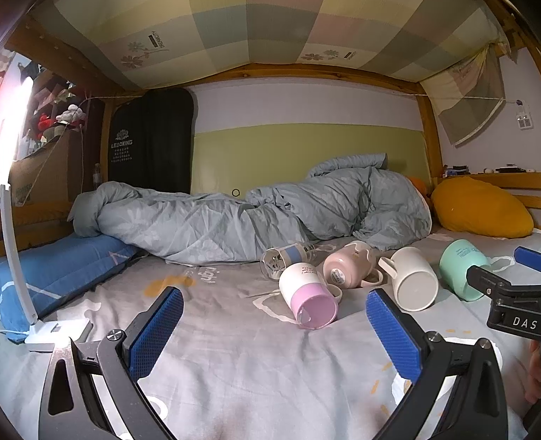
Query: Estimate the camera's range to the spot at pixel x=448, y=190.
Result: 27.7 inches
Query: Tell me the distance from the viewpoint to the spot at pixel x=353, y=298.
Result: 13.3 inches
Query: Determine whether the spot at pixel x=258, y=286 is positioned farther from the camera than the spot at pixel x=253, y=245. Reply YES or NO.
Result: NO
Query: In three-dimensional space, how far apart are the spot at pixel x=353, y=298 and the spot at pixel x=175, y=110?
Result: 42.9 inches
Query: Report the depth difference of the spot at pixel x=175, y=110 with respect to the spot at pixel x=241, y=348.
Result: 27.0 inches
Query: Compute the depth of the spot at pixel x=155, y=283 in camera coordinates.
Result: 17.9 inches
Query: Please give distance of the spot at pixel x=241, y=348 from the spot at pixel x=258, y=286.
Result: 8.4 inches
